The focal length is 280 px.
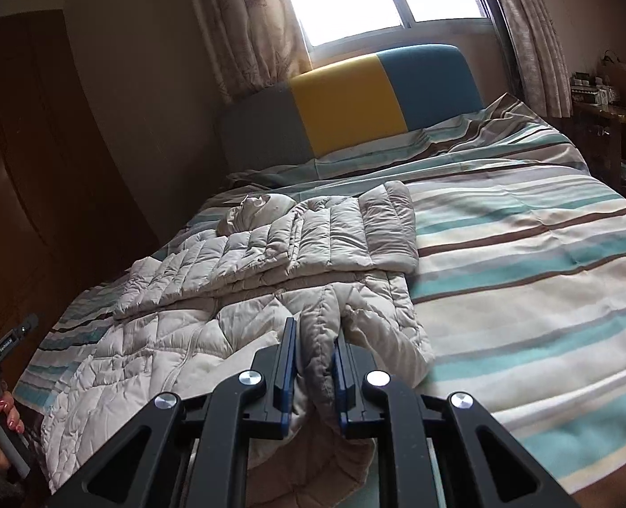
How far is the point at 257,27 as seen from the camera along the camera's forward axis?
2.834 feet

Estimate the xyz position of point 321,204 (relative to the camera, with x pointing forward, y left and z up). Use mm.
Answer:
(474, -14, 87)

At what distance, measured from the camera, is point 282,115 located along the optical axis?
3.267 ft

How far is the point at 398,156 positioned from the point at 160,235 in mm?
1667

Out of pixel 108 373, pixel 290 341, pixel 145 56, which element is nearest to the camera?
pixel 290 341

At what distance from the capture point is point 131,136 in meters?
1.385

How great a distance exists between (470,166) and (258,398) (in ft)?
2.315

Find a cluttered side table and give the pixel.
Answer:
(609, 103)

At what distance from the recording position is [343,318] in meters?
0.123

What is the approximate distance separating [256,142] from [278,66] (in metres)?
0.405

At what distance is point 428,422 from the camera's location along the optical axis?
0.198 feet

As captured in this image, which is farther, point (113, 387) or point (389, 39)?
point (389, 39)

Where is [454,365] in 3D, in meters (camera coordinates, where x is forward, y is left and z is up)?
(0.188, -0.114, -0.089)

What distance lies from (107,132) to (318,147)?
5.046 feet

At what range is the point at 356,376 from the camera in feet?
0.264

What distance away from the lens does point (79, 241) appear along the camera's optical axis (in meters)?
1.157

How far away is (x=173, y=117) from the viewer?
130.3 centimetres

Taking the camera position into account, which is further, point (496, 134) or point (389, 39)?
point (389, 39)
